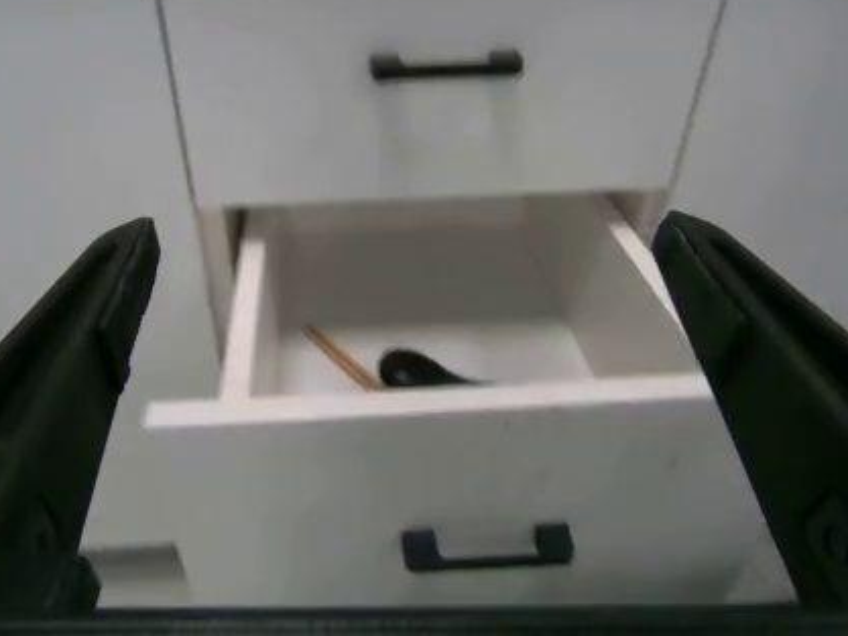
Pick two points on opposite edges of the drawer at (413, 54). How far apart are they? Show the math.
True size ≈ 36.8 cm
Opposite edges: (173, 54), (702, 54)
Size in pixels = 702 - 173 = 529 px
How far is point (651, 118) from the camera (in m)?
0.497
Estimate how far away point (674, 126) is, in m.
0.502
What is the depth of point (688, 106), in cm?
49.5
